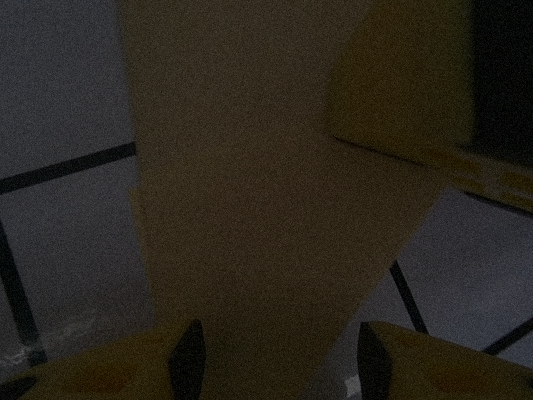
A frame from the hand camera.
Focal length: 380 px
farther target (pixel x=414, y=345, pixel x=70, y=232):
pixel x=70, y=232
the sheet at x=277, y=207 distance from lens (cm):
10.6
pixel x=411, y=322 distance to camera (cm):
11.8
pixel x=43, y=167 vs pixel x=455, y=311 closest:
pixel x=43, y=167
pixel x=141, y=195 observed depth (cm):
10.6
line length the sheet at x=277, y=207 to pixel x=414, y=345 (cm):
4.9
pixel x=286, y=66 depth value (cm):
12.3
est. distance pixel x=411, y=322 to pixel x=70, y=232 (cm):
10.3
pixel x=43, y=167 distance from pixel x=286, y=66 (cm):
7.7
